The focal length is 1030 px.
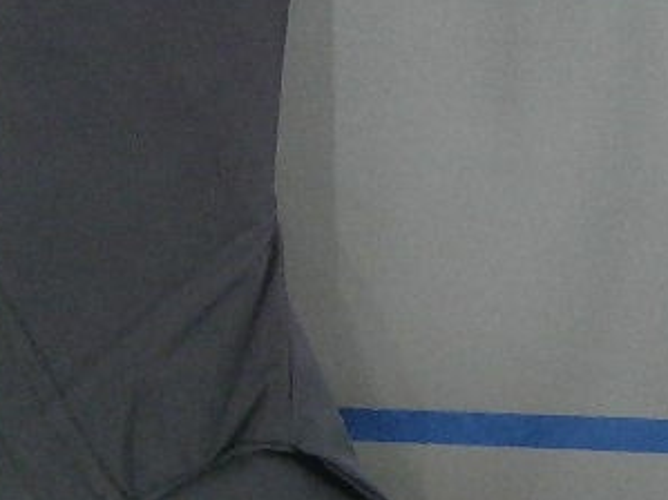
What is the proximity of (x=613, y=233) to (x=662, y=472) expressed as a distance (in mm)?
70

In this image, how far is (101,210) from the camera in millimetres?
311

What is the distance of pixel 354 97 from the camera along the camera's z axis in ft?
0.99

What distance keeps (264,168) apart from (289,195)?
0.45 inches

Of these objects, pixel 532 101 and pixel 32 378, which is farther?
pixel 32 378

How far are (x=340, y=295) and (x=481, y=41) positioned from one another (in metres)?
0.09

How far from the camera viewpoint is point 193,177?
30.5cm

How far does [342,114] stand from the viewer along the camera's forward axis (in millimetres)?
303

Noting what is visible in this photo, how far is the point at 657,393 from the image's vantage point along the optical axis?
29.7 cm

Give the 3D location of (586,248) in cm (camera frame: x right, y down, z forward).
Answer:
(7.3, 0.0, 29.7)

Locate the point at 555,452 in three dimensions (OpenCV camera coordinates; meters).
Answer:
(0.064, 0.059, 0.302)

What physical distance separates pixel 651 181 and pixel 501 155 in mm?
44

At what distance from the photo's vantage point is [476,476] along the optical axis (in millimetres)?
306

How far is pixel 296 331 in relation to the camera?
0.30m

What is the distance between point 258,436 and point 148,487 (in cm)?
3.9

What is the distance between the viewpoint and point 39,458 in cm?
31.8

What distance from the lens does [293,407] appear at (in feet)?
0.96

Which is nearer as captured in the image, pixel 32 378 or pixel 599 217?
pixel 599 217

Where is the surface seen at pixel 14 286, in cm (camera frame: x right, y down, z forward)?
(-9.3, 1.0, 31.6)

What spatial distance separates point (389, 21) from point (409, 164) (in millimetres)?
43
